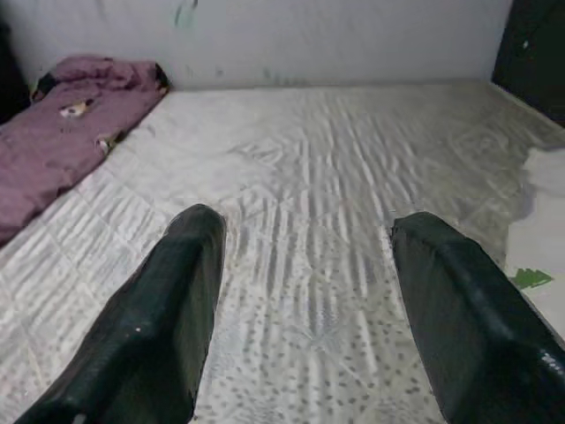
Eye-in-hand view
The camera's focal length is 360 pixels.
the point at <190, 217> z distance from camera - 9 centimetres
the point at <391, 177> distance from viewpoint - 83 centimetres
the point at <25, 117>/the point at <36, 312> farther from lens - the point at <25, 117>
